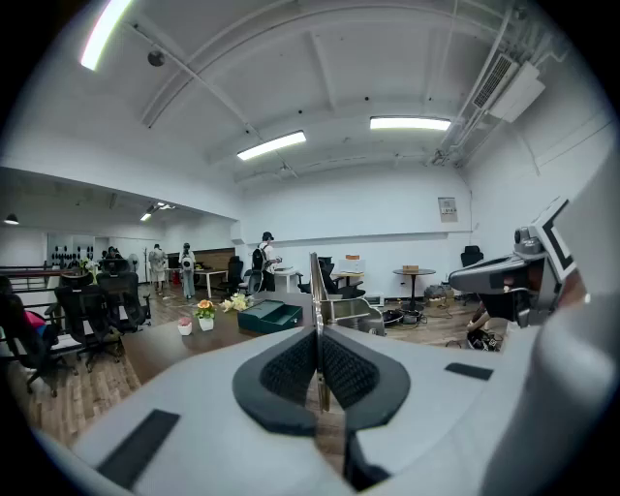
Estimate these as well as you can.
- The spot at pixel 331,284 vs the container near 269,315: is the first one nearer the camera? Return a boolean.
- false
- Estimate the distance between the camera and the spot at pixel 248,269. Reply in plain English.
- From where the picture was taken, the spot at pixel 248,269 is about 3.68 metres away.
- How far back from the lens is the spot at pixel 432,185? Reply in plain English.
- The estimated depth of the spot at pixel 432,185 from the camera is 2.49 metres.
- Work out how far the spot at pixel 422,297 is from the camera's viewpoint. Reply in plain English.
- The camera is separated from the spot at pixel 422,297 by 2.62 metres.
